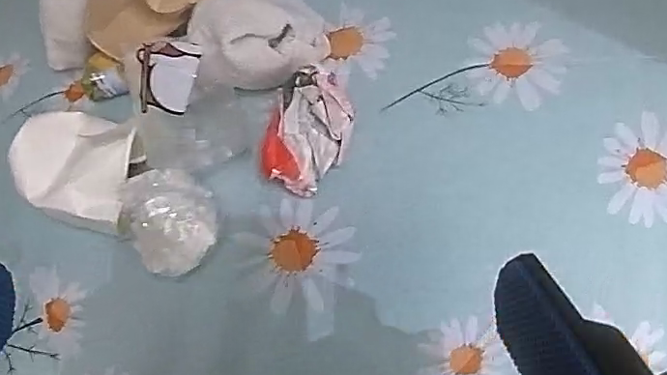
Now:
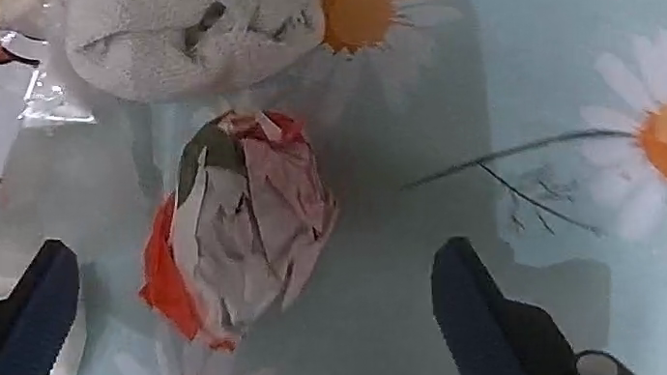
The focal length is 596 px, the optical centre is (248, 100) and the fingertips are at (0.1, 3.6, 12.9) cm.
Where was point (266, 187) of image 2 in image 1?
[327, 95]
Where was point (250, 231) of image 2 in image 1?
[323, 114]
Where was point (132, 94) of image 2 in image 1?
[251, 67]
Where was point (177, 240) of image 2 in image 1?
[286, 127]
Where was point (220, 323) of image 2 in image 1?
[311, 172]
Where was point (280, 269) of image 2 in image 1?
[337, 139]
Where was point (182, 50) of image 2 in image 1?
[272, 48]
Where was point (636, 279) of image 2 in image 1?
[505, 119]
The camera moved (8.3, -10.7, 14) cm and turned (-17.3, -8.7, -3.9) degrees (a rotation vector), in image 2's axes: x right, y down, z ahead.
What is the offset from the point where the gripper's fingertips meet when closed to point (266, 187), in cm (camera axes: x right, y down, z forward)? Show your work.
Same point in image 1: (327, 95)
Lens distortion: small
With the camera's turn undone = (327, 95) rotated by (17.3, 8.7, 3.9) degrees = (435, -85)
Parallax in y = -85 - 187 = -272 px
Pixels from centre = -85 - 100 = -185 px
Depth = (focal length * move down - pixels from centre * move ahead) / parallax = (596 * (-10.7) - (-185) * 14) / (-272) = (-6377.2 - (-2590)) / (-272) = -3787.2 / (-272) = 13.9 cm
Right of the camera = (x - centre x) * depth / focal length = (266 - 248) * 13.9 / 596 = 0.4 cm
Down from the camera = (y - centre y) * depth / focal length = (187 - 100) * 13.9 / 596 = 2.0 cm
From the fingertips = (right, down, depth) - fingertips = (0.4, 2.0, 13.9) - (0.1, 3.6, 12.9) = (0.3, -1.6, 1.0) cm
Between the fingers? maybe
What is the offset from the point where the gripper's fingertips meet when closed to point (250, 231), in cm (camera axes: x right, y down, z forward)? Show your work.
Same point in image 1: (323, 114)
Lens distortion: small
With the camera's turn undone = (323, 114) rotated by (17.3, 8.7, 3.9) degrees = (428, -64)
Parallax in y = -64 - 231 = -295 px
Pixels from centre = -64 - 100 = -164 px
Depth = (focal length * move down - pixels from centre * move ahead) / parallax = (596 * (-10.7) - (-164) * 14) / (-295) = (-6377.2 - (-2296)) / (-295) = -4081.2 / (-295) = 13.8 cm
Right of the camera = (x - centre x) * depth / focal length = (250 - 248) * 13.8 / 596 = 0.0 cm
Down from the camera = (y - centre y) * depth / focal length = (231 - 100) * 13.8 / 596 = 3.0 cm
From the fingertips = (right, down, depth) - fingertips = (0.0, 3.0, 13.8) - (0.1, 3.6, 12.9) = (-0.1, -0.6, 0.9) cm
Between the fingers? maybe
